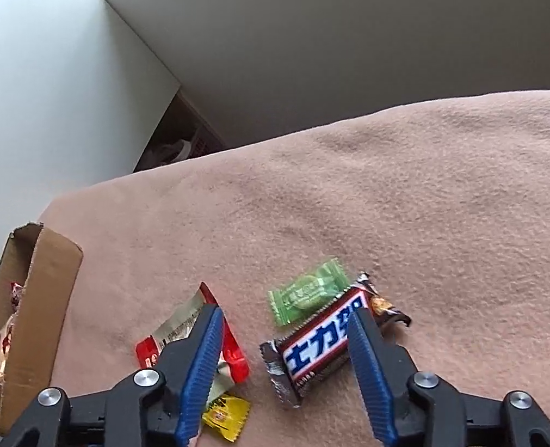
Of the spot at pixel [368, 382] and the spot at pixel [505, 369], the one with the larger depth is the spot at pixel [505, 369].
Depth-wise, of the spot at pixel [70, 345] and the spot at pixel [468, 351], the nearer is the spot at pixel [468, 351].
The spot at pixel [505, 369] and the spot at pixel [121, 233] sit about 13.5 inches from each other.
The spot at pixel [190, 97] is more remote from the camera than the spot at pixel [121, 233] by 18.6 inches.
The camera sees the spot at pixel [274, 257] at a depth of 8.5 inches.
A straight line from the spot at pixel [468, 351] to the spot at pixel [70, 345] would be 14.0 inches long.
